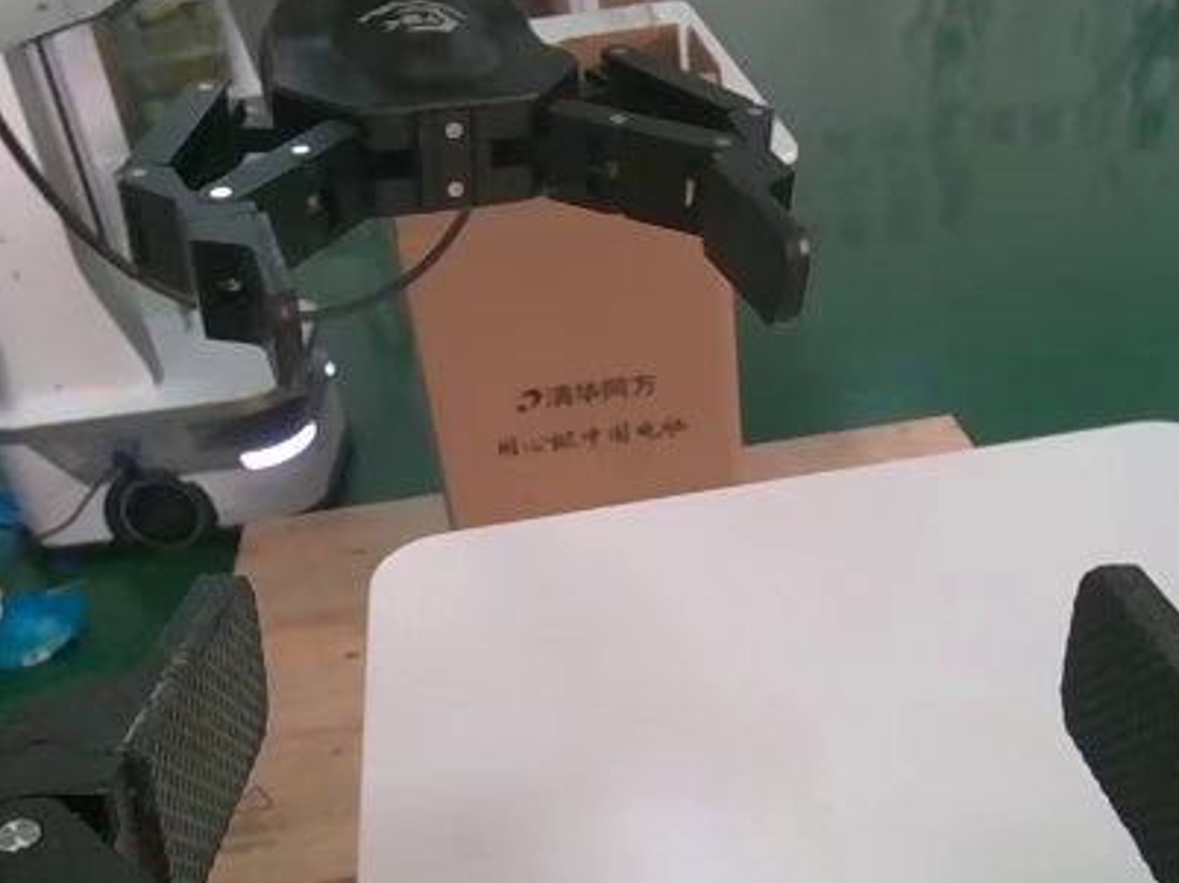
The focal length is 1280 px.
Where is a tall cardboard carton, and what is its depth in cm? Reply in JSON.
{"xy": [570, 350], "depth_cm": 129.1}
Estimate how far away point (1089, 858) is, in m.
0.51
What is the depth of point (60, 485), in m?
1.80
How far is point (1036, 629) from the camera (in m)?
0.62
